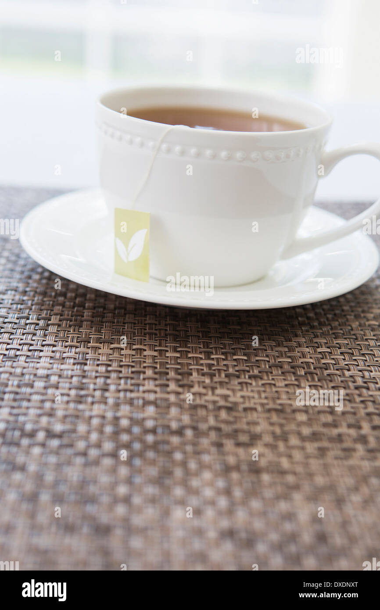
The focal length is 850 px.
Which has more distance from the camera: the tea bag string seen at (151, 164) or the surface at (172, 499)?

The tea bag string seen at (151, 164).

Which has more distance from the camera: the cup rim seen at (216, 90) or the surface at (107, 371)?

The cup rim seen at (216, 90).

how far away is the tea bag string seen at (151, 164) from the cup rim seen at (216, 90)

About 0.084 m.

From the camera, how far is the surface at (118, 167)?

About 0.337 m.

